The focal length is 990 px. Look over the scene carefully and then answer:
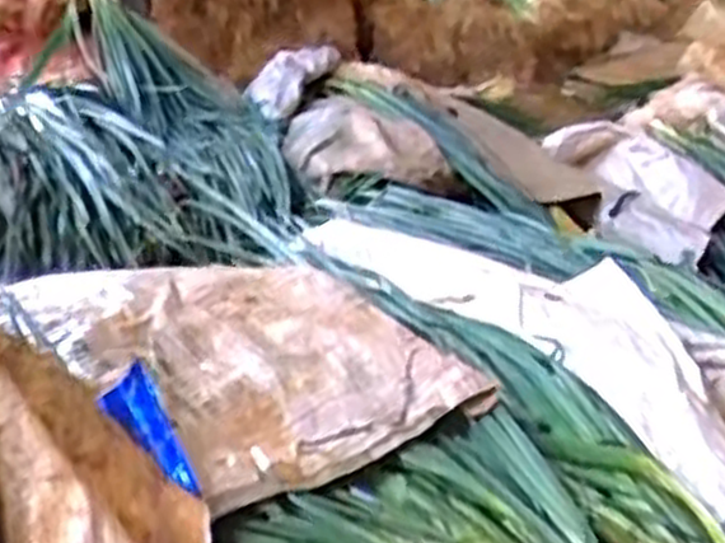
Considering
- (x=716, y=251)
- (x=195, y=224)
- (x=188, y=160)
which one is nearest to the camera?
(x=195, y=224)

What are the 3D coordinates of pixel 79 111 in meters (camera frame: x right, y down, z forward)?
(-0.434, -0.246, 1.520)

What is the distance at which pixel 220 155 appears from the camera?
1.534m

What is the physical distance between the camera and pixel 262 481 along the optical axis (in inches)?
25.40

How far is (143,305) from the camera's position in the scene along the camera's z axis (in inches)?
34.31

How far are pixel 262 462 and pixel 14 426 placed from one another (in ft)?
0.570

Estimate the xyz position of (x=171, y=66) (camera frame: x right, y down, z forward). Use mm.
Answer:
(-345, -369, 1777)

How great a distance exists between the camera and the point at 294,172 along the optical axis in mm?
1500

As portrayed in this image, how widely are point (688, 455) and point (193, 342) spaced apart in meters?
0.390

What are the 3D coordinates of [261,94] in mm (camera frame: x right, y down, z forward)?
(-177, -309, 1724)

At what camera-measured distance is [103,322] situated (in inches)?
32.77

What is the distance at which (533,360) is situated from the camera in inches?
32.08

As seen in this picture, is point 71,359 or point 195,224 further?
point 195,224

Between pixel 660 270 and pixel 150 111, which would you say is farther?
pixel 150 111

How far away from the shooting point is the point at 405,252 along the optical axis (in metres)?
0.980

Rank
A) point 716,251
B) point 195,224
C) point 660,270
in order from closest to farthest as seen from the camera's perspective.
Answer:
1. point 660,270
2. point 195,224
3. point 716,251

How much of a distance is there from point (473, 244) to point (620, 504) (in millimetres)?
410

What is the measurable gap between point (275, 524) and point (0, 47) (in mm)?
1657

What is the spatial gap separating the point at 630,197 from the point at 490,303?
1363mm

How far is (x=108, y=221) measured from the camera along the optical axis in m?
1.357

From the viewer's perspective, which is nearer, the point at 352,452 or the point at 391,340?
the point at 352,452

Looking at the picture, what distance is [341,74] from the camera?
69.44 inches

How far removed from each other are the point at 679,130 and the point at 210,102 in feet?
3.625
